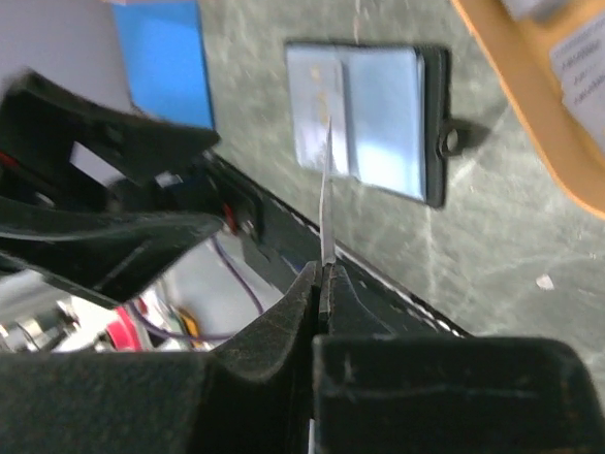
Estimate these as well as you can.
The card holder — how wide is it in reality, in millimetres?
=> 99 mm
